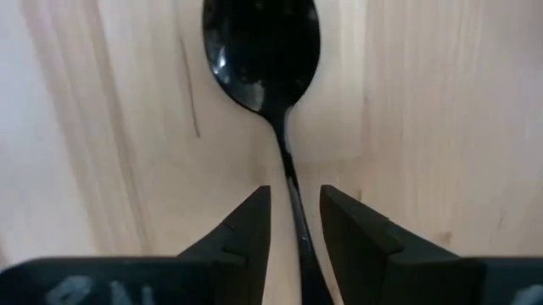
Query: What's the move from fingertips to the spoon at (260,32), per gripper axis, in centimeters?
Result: 1.4 cm to the left, 6.1 cm up and 1.1 cm forward.
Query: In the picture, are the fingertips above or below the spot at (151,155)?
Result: Below.
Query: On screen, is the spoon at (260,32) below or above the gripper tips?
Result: Above.
